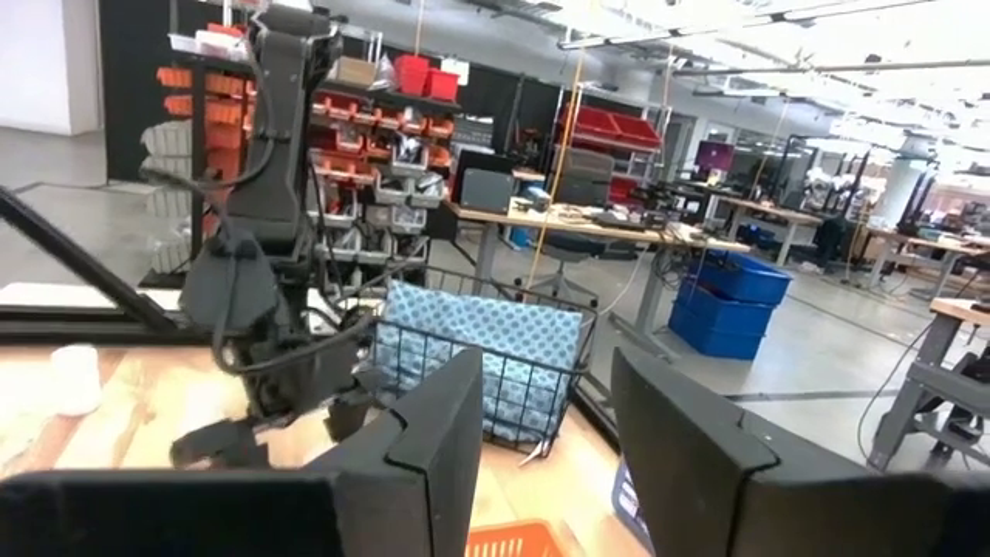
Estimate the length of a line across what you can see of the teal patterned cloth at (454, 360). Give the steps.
Actual size ≈ 22.5 cm
Opposite edges: (374, 347), (568, 380)
Size in pixels = √((568 − 374)² + (380 − 347)²) = 197 px
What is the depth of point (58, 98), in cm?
443.9
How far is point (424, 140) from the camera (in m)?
2.298
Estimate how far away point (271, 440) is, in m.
0.494
